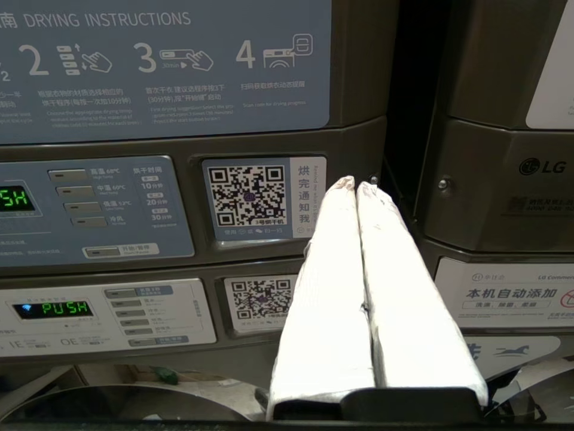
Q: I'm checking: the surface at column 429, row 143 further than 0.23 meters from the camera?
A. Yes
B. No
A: A
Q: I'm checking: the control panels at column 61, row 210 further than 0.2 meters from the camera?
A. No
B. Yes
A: B
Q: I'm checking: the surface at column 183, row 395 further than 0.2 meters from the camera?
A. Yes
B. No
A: A
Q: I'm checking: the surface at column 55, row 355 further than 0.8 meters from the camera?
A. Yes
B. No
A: B
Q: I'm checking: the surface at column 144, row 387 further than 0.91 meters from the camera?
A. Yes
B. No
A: B
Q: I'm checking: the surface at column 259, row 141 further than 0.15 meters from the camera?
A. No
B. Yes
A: B
